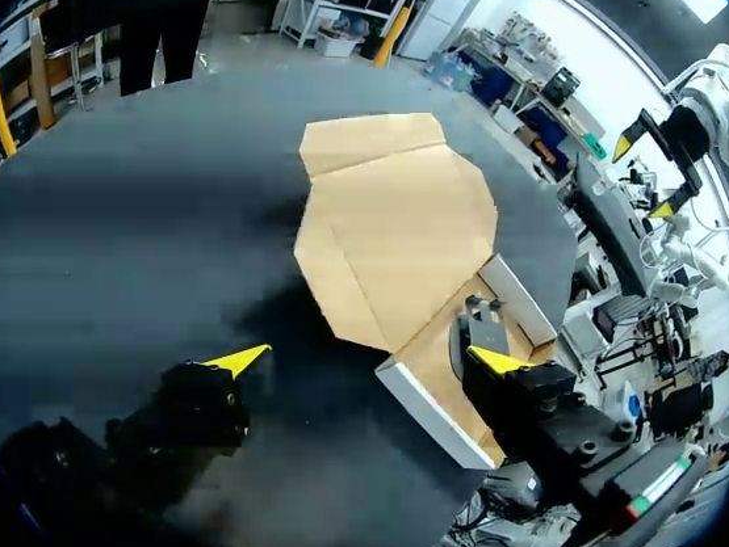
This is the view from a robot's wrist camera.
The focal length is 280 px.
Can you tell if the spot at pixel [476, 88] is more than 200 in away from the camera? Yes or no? no
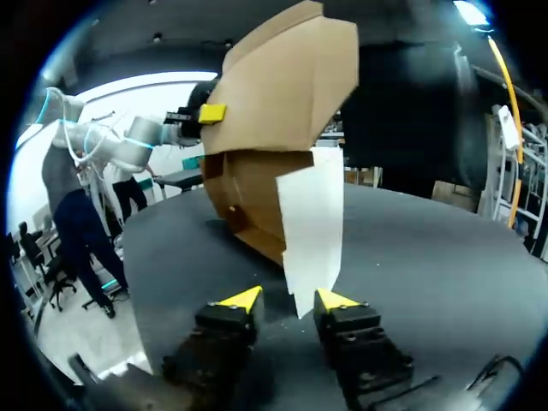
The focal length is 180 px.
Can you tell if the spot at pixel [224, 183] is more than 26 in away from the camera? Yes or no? no
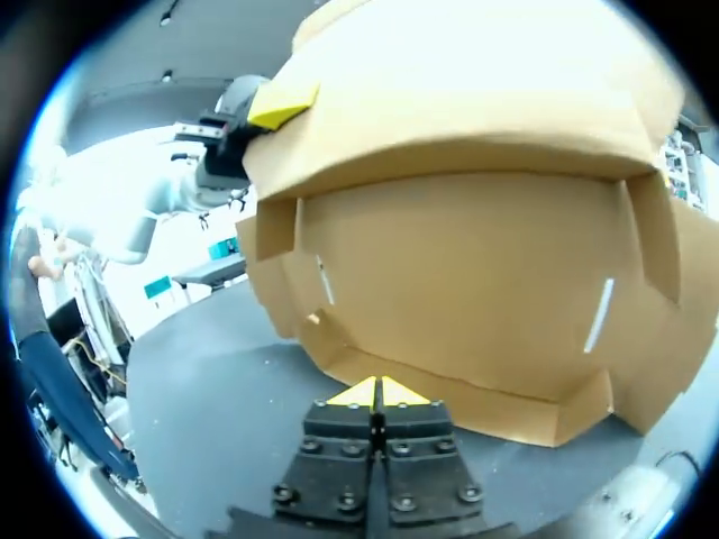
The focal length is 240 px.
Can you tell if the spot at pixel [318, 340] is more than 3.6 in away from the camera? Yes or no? yes
